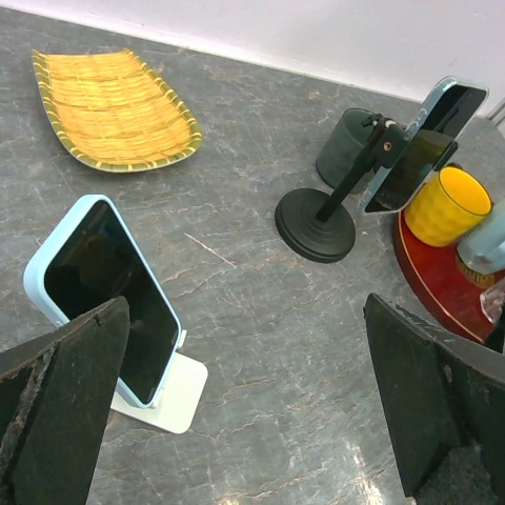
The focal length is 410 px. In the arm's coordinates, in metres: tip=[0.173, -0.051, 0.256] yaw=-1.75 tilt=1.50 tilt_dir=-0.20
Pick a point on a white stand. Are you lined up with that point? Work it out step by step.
White stand: at (172, 415)
Spot straight below the gripper: (146, 440)
Error right in the image ≈ 0.018 m
Error up in the image ≈ 0.020 m
Image right, in the arm's axes = (cos(yaw), sin(yaw)) = (cos(-1.75), sin(-1.75)) = (-0.178, -0.984)
Image up, in the arm's axes = (-sin(yaw), cos(yaw)) = (0.984, -0.178)
Move = error right · image right + error up · image up = 0.018 · (-0.178, -0.984) + 0.020 · (0.984, -0.178) = (0.016, -0.021) m
Target = tip + move = (0.173, -0.051) + (0.016, -0.021) = (0.189, -0.072) m
Length of the move = √(0.016² + (-0.021)²) = 0.026 m
Lined up (within 0.02 m)? 0.026 ≥ 0.02, so no
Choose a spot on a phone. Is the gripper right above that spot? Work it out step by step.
Phone: at (453, 100)
Spot straight below the gripper: (146, 440)
Error right in the image ≈ 0.195 m
Error up in the image ≈ 0.245 m
Image right, in the arm's axes = (cos(yaw), sin(yaw)) = (cos(-1.75), sin(-1.75)) = (-0.178, -0.984)
Image up, in the arm's axes = (-sin(yaw), cos(yaw)) = (0.984, -0.178)
Move = error right · image right + error up · image up = 0.195 · (-0.178, -0.984) + 0.245 · (0.984, -0.178) = (0.206, -0.235) m
Target = tip + move = (0.173, -0.051) + (0.206, -0.235) = (0.379, -0.286) m
Length of the move = √(0.206² + (-0.235)²) = 0.313 m
Lined up (within 0.02 m)? 0.313 ≥ 0.02, so no
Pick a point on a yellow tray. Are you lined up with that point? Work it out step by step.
Yellow tray: at (115, 115)
Spot straight below the gripper: (146, 440)
Error right in the image ≈ -0.096 m
Error up in the image ≈ 0.372 m
Image right, in the arm's axes = (cos(yaw), sin(yaw)) = (cos(-1.75), sin(-1.75)) = (-0.178, -0.984)
Image up, in the arm's axes = (-sin(yaw), cos(yaw)) = (0.984, -0.178)
Move = error right · image right + error up · image up = -0.096 · (-0.178, -0.984) + 0.372 · (0.984, -0.178) = (0.383, 0.028) m
Target = tip + move = (0.173, -0.051) + (0.383, 0.028) = (0.556, -0.023) m
Length of the move = √(0.383² + 0.028²) = 0.384 m
Lined up (within 0.02 m)? 0.384 ≥ 0.02, so no
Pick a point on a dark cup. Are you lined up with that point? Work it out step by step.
Dark cup: at (346, 141)
Spot straight below the gripper: (146, 440)
Error right in the image ≈ 0.197 m
Error up in the image ≈ 0.366 m
Image right, in the arm's axes = (cos(yaw), sin(yaw)) = (cos(-1.75), sin(-1.75)) = (-0.178, -0.984)
Image up, in the arm's axes = (-sin(yaw), cos(yaw)) = (0.984, -0.178)
Move = error right · image right + error up · image up = 0.197 · (-0.178, -0.984) + 0.366 · (0.984, -0.178) = (0.325, -0.259) m
Target = tip + move = (0.173, -0.051) + (0.325, -0.259) = (0.498, -0.310) m
Length of the move = √(0.325² + (-0.259)²) = 0.416 m
Lined up (within 0.02 m)? 0.416 ≥ 0.02, so no
